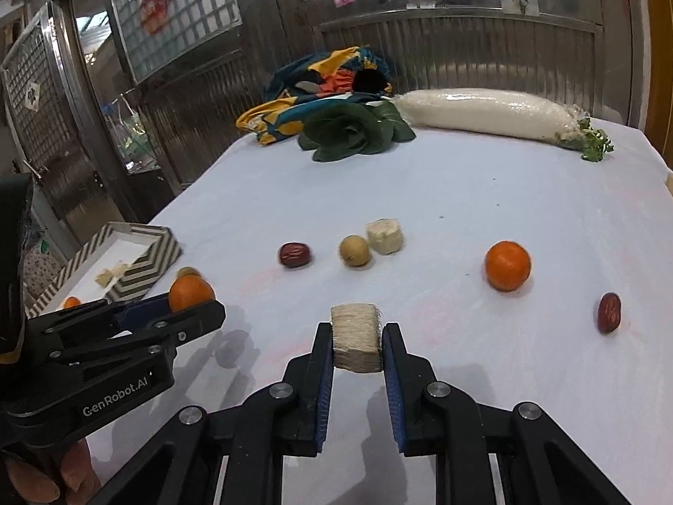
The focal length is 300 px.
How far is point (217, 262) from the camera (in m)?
0.283
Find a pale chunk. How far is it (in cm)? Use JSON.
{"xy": [354, 337], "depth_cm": 11.0}
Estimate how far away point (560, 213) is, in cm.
23.5
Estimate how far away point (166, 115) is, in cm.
88.3
